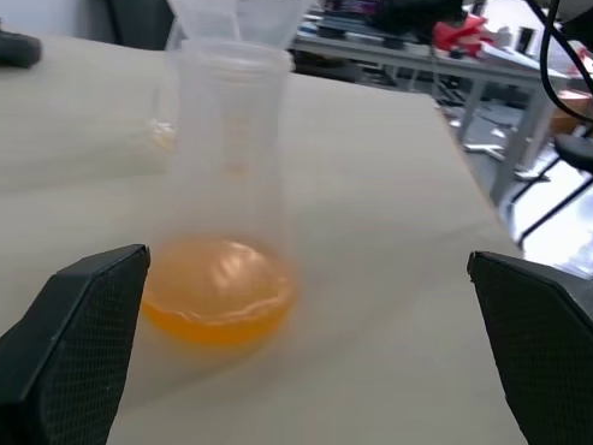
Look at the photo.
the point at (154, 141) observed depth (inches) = 16.4
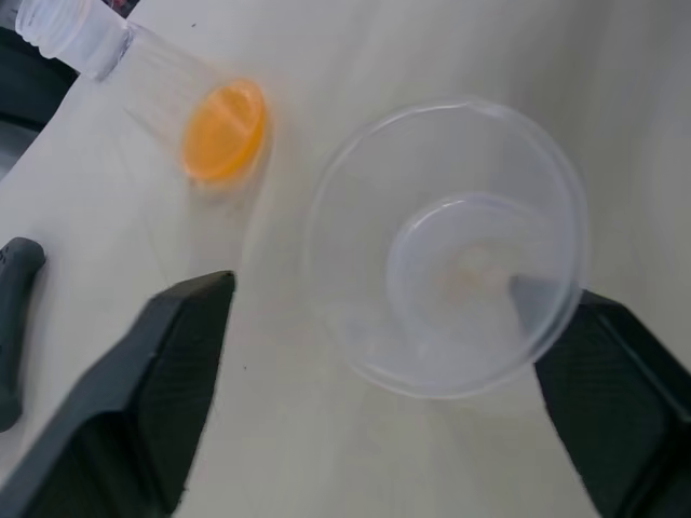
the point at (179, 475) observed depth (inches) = 2.8
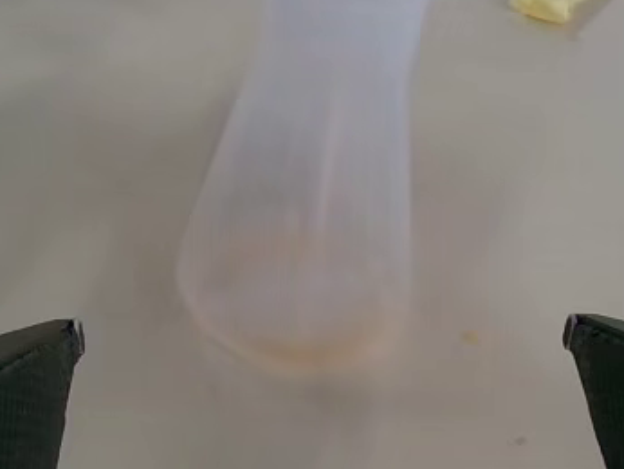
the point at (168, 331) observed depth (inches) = 9.7
